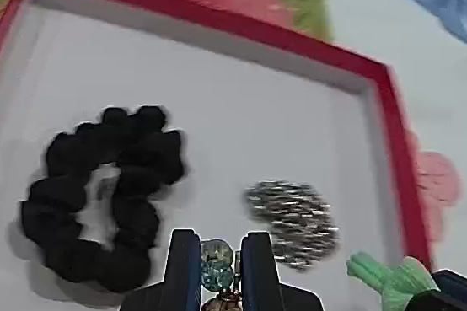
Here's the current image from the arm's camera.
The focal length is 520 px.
Looking at the black scrunchie near 131,141, how wide is it? (in millimeters) A rough figure will do. Format: JSON
Answer: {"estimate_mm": 45}
Along the viewing direction, how far away is the black scrunchie near 131,141? (in millimeters) A rough figure will do. Format: JSON
Answer: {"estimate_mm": 212}
